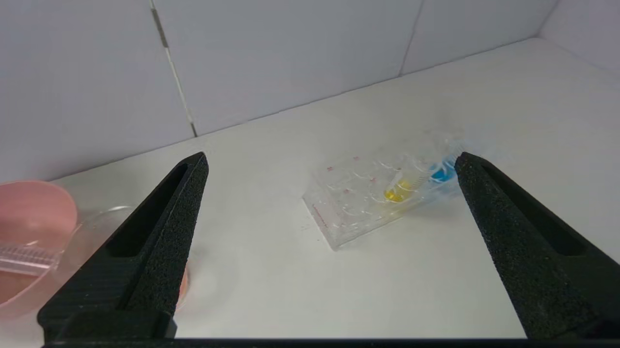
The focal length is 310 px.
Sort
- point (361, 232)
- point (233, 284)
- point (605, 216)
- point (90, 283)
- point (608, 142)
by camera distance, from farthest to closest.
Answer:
point (608, 142) > point (605, 216) > point (361, 232) > point (233, 284) > point (90, 283)

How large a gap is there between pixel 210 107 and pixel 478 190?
1.403 ft

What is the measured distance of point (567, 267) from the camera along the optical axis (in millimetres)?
69

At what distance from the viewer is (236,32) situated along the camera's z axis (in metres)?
0.402

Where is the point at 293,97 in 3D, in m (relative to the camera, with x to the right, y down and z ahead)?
(-0.023, -0.126, 0.528)

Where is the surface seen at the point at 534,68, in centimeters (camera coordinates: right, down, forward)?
(47.5, -21.6, 64.7)

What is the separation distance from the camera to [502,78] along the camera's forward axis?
0.624 meters

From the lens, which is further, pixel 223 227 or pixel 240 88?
pixel 240 88

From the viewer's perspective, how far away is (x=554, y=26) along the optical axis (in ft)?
2.269

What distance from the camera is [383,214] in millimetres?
394

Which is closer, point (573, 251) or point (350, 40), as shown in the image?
point (573, 251)

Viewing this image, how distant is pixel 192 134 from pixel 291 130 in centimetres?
15.6

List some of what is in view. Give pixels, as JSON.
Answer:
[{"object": "empty ribbed clear tube", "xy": [26, 257]}]

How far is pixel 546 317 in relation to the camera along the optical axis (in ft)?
0.238

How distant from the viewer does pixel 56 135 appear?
390 millimetres

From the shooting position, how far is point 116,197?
1.376ft

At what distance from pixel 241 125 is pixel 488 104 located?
17.57 inches

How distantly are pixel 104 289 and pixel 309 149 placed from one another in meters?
0.431
